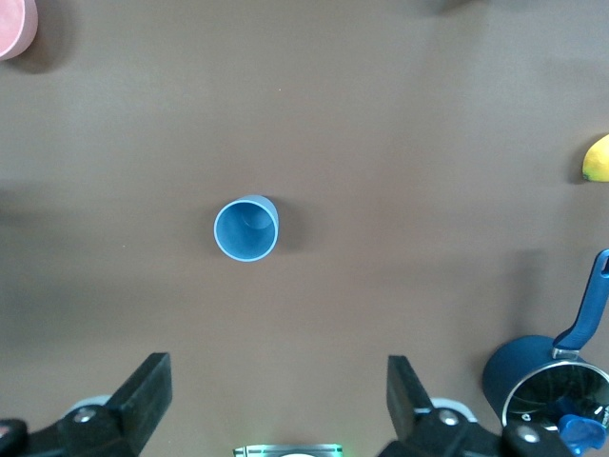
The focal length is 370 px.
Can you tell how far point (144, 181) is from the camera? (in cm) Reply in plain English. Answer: Looking through the camera, point (144, 181) is about 54.2 cm away.
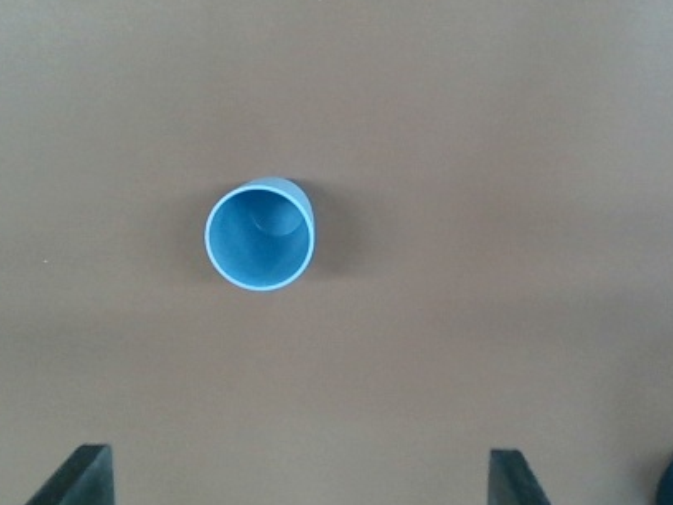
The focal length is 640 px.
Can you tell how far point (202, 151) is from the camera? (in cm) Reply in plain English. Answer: Looking through the camera, point (202, 151) is about 54.7 cm away.
